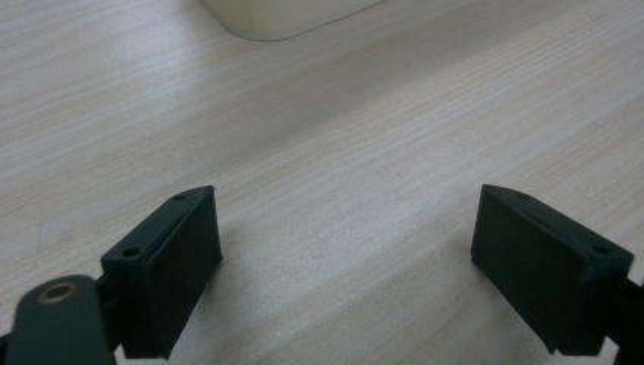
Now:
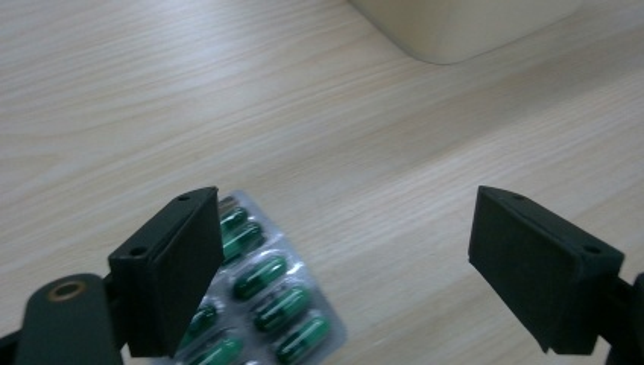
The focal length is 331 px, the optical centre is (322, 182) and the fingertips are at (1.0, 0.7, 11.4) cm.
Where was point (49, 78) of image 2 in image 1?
out of view
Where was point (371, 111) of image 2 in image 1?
[157, 108]
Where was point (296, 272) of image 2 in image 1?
out of view
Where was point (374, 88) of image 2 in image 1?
[170, 78]
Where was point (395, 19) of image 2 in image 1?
out of view
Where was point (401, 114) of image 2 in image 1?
[197, 110]
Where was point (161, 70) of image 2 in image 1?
out of view
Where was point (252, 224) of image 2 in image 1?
out of view
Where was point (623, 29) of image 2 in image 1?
out of view
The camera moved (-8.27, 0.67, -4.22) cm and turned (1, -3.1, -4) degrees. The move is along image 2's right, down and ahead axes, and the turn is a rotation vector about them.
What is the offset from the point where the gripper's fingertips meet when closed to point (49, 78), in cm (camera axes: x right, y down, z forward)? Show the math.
Match in image 1: out of view, so can't triangulate
Depth ≈ 19.0 cm
Right of the camera ≈ -15.9 cm
Down from the camera ≈ -6.1 cm
Offset = (right, down, depth) − fingertips = (-15.9, -6.1, 19.0) − (1.0, 0.7, 11.4) = (-16.9, -6.8, 7.6) cm
Would closing now pinch that exact spot? no
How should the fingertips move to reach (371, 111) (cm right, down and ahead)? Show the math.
Match in image 1: (157, 108)
Lens distortion: small
With the camera's turn undone = (157, 108) rotated by (-1, 3.1, 4) degrees = (185, 105)
Disparity in x = 185 − 371 = -186 px
Pixels from centre = 185 − 322 = -137 px
Depth = (focal length × move right − pixels from centre × move ahead) / disparity = (331 × (-8.27) − (-137) × (-4.22)) / (-186) = (-2737.37 − 578.14) / (-186) = -3315.51 / (-186) = 17.8 cm
Right of the camera = (x − centre x) × depth / focal length = (371 − 322) × 17.8 / 331 = 2.6 cm
Down from the camera = (y − centre y) × depth / focal length = (111 − 182) × 17.8 / 331 = -3.8 cm
Offset = (right, down, depth) − fingertips = (2.6, -3.8, 17.8) − (1.0, 0.7, 11.4) = (1.6, -4.5, 6.4) cm
Would closing now pinch that exact spot? no
